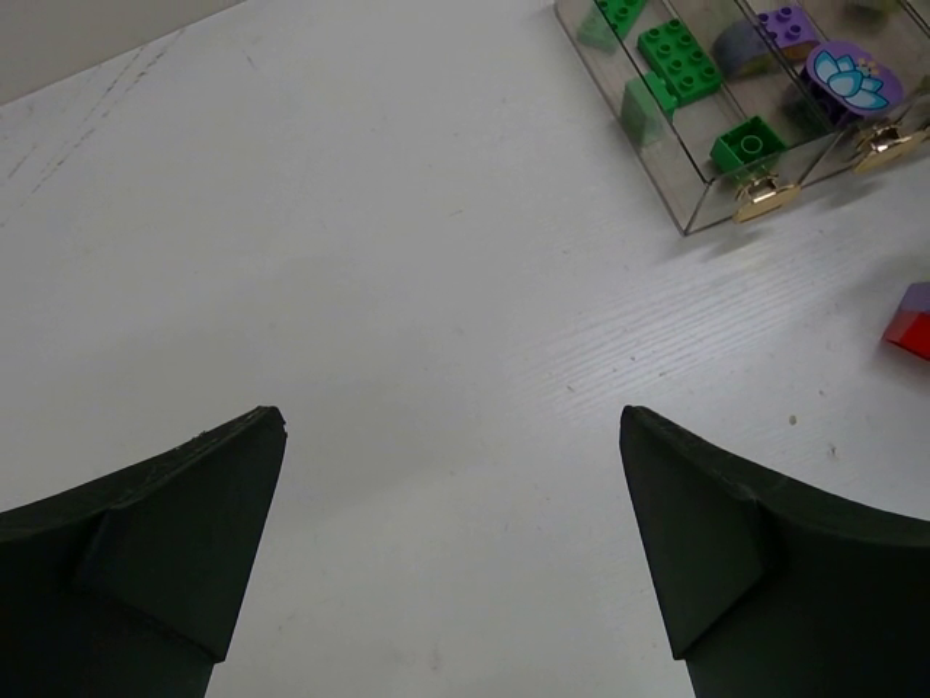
To reach the green brick near (x=596, y=35) starting at the brass latch near (x=763, y=195), which would be the wrong way to move in the image, right or left? Right.
If this photo were mirrored by mistake, on which side of the purple lego near (x=789, y=28) would the green brick near (x=596, y=35) appear, left or right? Right.
Cropping slivers off the image's lower edge, which object is lost sooner, the green brick near (x=596, y=35) or the brass latch near (x=763, y=195)? The brass latch.
Which of the green lego near (x=670, y=50) or the brass latch near (x=763, y=195) has the larger y coordinate if y increases downward in the image? The brass latch.
